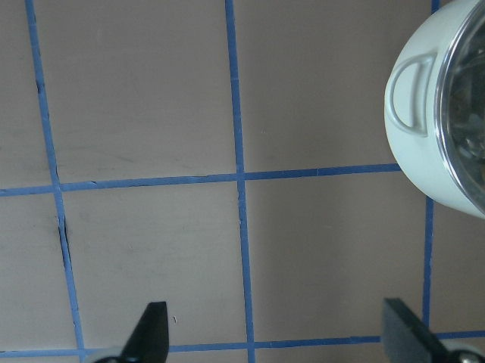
### What's the forward offset of the lid from the fingertips along the tool axis (millimeters)? No need to be exact.
~247 mm.

### Measure the sideways offset of the lid from the jaws. Measure in millimeters. No need to be exact.
Right 230 mm.

### In the wrist camera image, does the gripper need to move up or down to point straight at the lid?
Up.

